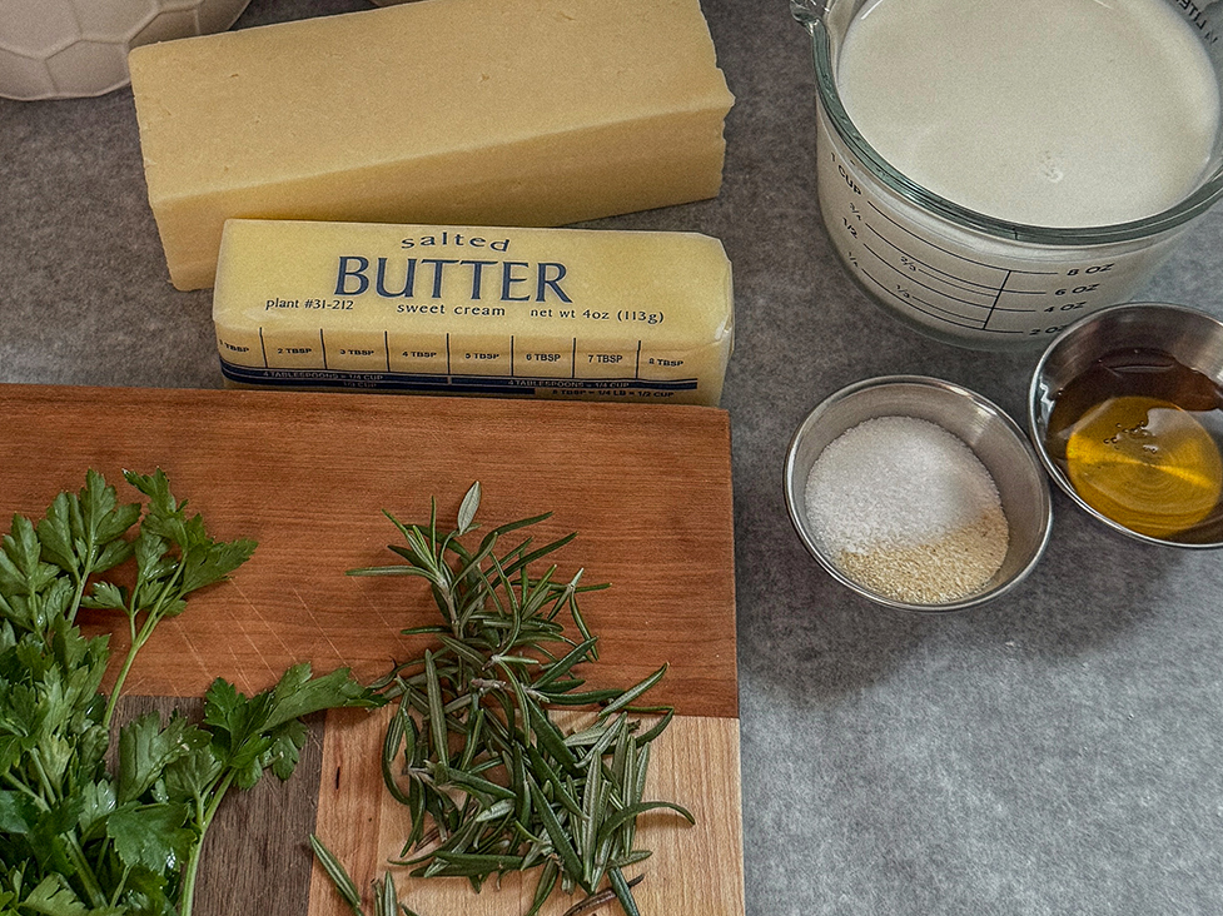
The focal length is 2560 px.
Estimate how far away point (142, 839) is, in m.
0.527
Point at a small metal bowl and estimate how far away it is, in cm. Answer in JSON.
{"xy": [967, 429], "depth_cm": 61.9}
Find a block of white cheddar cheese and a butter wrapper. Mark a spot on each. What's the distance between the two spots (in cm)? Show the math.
Block of white cheddar cheese: pixel (436, 111), depth ≈ 63.3 cm
Butter wrapper: pixel (473, 308), depth ≈ 61.0 cm
Gap across the image ≈ 4.9 cm
Depth gap = 63.3 − 61.0 = 2.3 cm
Total distance = √(gap across the image² + depth gap²) = √(4.9² + 2.3²) = 5.4 cm
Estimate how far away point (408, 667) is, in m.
0.581
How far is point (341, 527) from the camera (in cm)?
59.8
